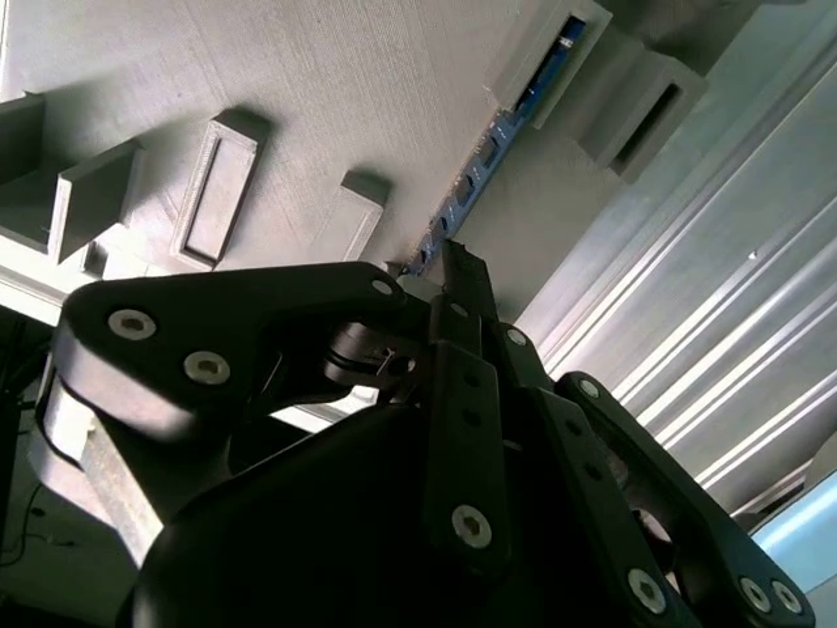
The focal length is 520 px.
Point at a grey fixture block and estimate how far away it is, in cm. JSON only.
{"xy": [237, 134], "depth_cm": 17.1}
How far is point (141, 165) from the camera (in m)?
0.190
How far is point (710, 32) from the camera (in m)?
0.162
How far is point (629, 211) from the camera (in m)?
0.199
